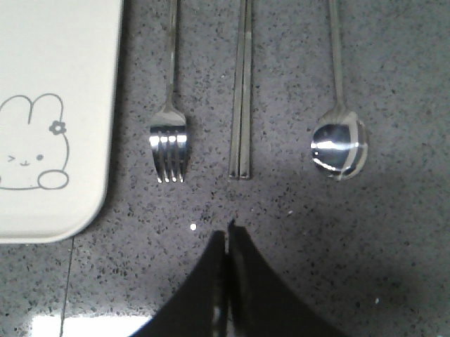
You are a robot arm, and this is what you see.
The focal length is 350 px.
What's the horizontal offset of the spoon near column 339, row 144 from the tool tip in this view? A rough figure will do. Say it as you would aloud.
right: seventy-four millimetres

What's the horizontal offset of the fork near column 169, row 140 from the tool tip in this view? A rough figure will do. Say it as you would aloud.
left: thirty-nine millimetres

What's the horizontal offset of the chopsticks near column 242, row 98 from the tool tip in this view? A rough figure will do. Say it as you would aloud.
right: ten millimetres

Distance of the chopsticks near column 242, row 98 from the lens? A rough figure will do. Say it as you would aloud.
two hundred forty-seven millimetres

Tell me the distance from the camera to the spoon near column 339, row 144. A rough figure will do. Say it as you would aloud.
two hundred thirty-four millimetres

